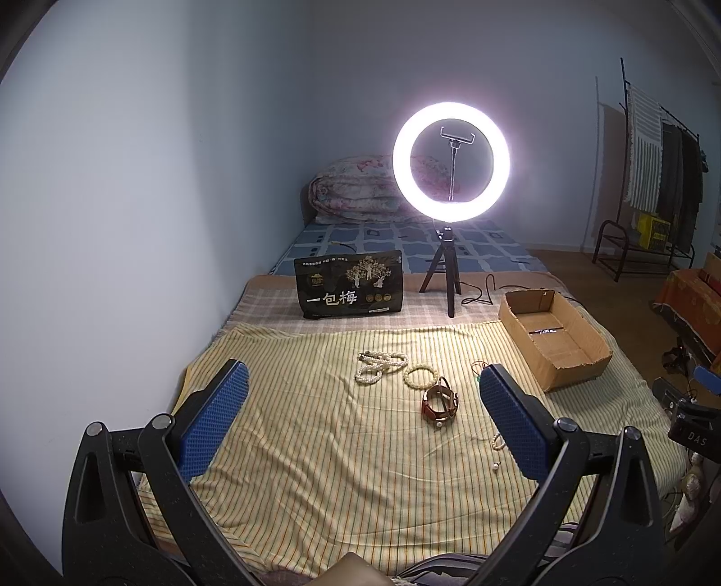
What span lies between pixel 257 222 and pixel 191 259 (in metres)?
0.366

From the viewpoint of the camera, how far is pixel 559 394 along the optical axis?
0.380 metres

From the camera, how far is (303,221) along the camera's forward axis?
1343 millimetres

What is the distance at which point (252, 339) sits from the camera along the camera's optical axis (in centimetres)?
55.8

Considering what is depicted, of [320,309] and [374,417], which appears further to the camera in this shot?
[320,309]

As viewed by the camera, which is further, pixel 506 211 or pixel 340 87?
pixel 506 211

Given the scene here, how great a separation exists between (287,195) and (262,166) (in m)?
0.268

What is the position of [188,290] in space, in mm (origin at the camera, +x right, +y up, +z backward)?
(-351, -11, -487)

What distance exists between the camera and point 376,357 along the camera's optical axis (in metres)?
0.518

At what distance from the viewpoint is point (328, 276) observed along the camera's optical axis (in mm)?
604

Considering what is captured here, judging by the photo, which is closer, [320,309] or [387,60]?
[320,309]

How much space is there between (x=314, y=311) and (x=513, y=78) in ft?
6.535

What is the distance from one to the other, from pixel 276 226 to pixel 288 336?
55.9 centimetres

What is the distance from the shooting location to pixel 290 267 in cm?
94.4

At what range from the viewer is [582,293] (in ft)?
4.259

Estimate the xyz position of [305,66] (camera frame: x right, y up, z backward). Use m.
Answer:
(-0.313, 1.220, -1.180)

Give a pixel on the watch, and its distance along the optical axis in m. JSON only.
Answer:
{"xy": [440, 402], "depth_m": 0.411}

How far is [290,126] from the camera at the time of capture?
1071mm
